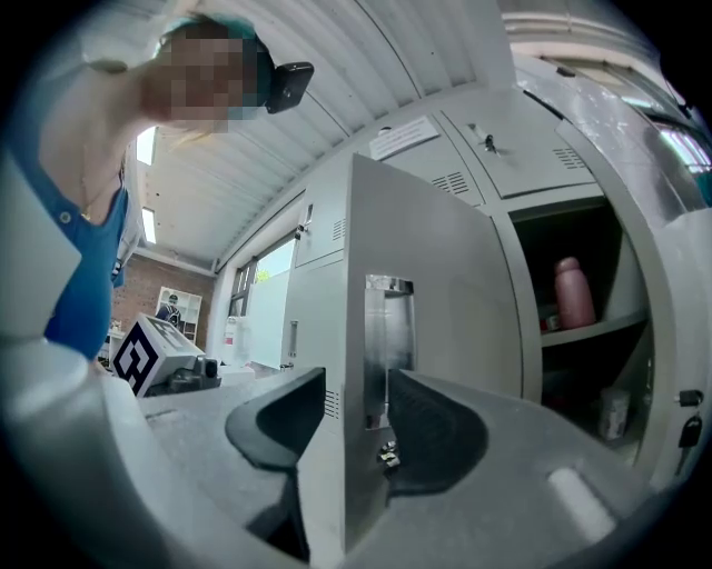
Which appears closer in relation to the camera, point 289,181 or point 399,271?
point 399,271

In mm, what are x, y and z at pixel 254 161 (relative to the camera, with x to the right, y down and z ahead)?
(-1174, -1404, 1478)

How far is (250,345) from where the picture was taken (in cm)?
133.3

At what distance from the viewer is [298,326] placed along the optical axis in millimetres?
469

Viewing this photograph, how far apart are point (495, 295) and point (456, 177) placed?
27.9 cm

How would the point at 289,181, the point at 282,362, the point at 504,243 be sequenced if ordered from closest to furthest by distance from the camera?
the point at 504,243
the point at 282,362
the point at 289,181

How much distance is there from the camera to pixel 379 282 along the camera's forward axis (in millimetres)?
121

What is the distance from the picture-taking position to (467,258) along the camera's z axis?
0.16m

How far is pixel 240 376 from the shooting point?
3.703 ft

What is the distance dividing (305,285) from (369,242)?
40.7 centimetres

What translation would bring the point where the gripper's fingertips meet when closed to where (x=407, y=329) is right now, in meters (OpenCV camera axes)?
(0.044, -0.020, 0.012)

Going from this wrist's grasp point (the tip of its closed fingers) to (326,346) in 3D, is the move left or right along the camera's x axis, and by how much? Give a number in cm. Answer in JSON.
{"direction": "left", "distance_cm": 6.8}

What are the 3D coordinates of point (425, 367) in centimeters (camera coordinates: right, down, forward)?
(5.3, 6.5, 12.0)

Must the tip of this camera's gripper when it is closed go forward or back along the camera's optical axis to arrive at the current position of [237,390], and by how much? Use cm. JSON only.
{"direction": "back", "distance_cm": 5.5}

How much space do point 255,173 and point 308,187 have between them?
5.464 feet

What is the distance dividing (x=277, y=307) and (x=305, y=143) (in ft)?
6.25

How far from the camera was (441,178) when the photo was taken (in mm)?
318

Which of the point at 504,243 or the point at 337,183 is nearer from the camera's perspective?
the point at 504,243

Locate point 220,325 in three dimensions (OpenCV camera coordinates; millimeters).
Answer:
(-3026, 891, 3070)

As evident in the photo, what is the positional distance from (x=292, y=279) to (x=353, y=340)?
499 millimetres

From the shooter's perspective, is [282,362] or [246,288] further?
[246,288]

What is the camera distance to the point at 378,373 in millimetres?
106

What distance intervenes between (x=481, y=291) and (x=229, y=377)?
165.7cm

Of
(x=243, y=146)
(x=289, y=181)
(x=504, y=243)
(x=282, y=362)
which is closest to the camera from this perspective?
(x=504, y=243)

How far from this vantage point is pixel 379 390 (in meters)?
0.10

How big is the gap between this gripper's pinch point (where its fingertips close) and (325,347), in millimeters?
308

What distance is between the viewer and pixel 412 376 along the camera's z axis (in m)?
0.08
